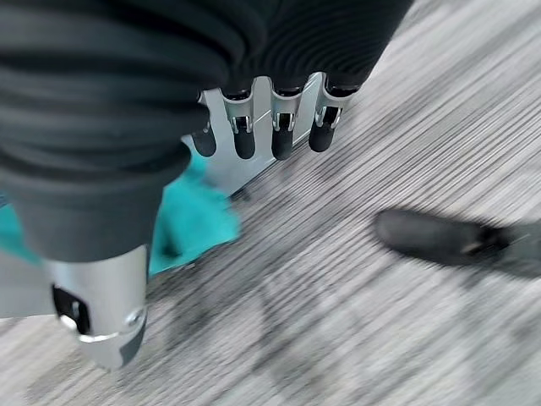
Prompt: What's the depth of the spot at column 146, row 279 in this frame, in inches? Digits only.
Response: 3.3

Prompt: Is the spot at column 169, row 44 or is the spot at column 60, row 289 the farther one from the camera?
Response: spot at column 60, row 289

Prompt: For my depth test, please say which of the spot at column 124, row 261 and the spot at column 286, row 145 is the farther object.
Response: spot at column 286, row 145

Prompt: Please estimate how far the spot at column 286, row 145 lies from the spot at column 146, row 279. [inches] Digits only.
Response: 4.8

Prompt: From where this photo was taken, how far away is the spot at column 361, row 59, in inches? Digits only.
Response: 3.1

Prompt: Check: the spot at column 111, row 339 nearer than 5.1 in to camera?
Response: yes

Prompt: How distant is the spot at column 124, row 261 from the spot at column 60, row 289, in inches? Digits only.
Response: 0.8

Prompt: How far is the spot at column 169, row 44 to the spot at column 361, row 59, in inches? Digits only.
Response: 2.4

